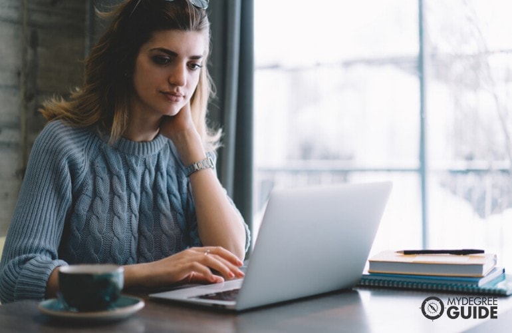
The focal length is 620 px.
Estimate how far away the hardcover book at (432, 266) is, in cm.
114.4
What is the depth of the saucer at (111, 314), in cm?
84.9
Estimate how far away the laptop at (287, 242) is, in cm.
101.7
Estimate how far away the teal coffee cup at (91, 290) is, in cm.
84.1
